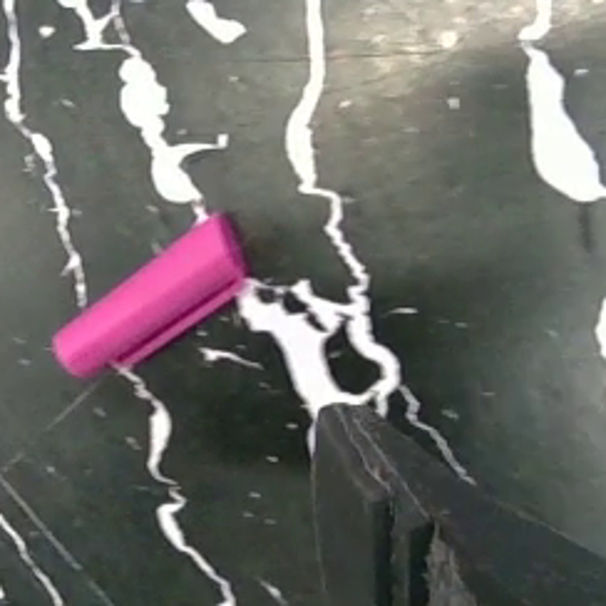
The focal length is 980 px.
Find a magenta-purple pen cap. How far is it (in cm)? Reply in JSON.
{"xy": [199, 271], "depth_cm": 17.7}
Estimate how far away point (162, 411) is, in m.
0.197
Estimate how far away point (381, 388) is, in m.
0.183
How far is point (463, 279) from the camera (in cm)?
17.5
